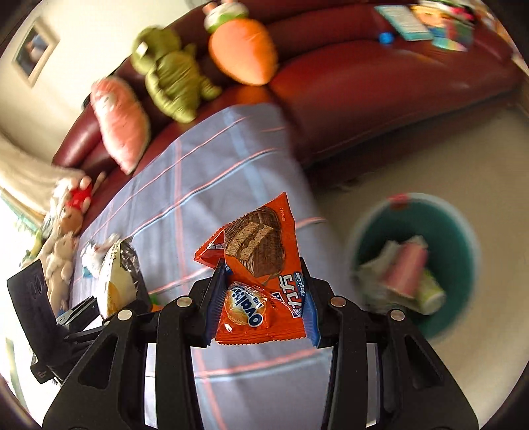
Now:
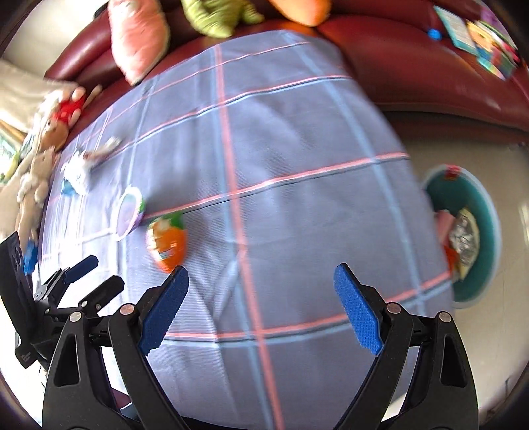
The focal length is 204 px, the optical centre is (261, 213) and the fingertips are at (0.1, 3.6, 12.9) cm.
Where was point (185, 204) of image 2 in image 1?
[159, 287]
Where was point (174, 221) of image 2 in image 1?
[154, 300]
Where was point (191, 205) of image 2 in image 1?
[162, 288]
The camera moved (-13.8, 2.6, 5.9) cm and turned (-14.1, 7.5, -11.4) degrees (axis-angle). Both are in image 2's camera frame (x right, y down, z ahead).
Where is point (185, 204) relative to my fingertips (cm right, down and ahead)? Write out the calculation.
Match in image 1: (159, 287)
Lens distortion: too large to triangulate
Depth ≈ 23.3 cm
Right of the camera ≈ -9.1 cm
Down from the camera ≈ -1.1 cm
From the fingertips = (right, down, depth) - fingertips = (-9.1, -1.1, 23.3) - (0.1, 3.6, 12.9) = (-9.2, -4.7, 10.4) cm
Between the fingers? no
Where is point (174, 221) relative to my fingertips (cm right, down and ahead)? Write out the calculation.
Match in image 1: (154, 300)
Lens distortion: too large to triangulate
Depth ≈ 21.8 cm
Right of the camera ≈ -9.9 cm
Down from the camera ≈ 0.9 cm
From the fingertips = (right, down, depth) - fingertips = (-9.9, 0.9, 21.8) - (0.1, 3.6, 12.9) = (-10.0, -2.7, 8.9) cm
Between the fingers? no
